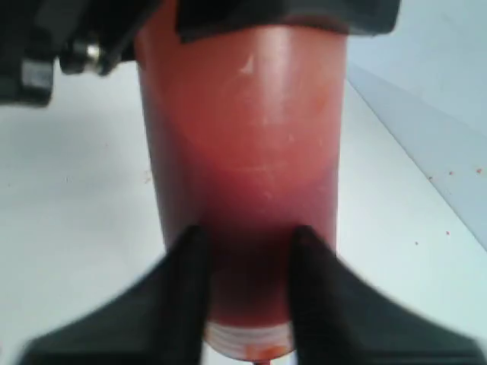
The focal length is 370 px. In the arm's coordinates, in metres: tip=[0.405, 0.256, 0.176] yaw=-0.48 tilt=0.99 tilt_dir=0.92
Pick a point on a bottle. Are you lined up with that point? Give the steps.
Bottle: at (243, 137)
Where the gripper would land if lowered straight down: (247, 272)
Gap right in the image ≈ -0.014 m
Gap up in the image ≈ 0.020 m
Image right, in the arm's axes = (cos(yaw), sin(yaw)) = (cos(-0.48), sin(-0.48)) = (0.887, -0.462)
Image up, in the arm's axes = (-sin(yaw), cos(yaw)) = (0.462, 0.887)
Move = gap right × image right + gap up × image up = -0.014 × (0.887, -0.462) + 0.020 × (0.462, 0.887) = (-0.003, 0.024) m
Goal = tip + move = (0.405, 0.256) + (-0.003, 0.024) = (0.402, 0.280) m
Length of the move = √((-0.003)² + 0.024²) = 0.024 m
Lined up (within 0.02 m)? 0.024 ≥ 0.02, so no
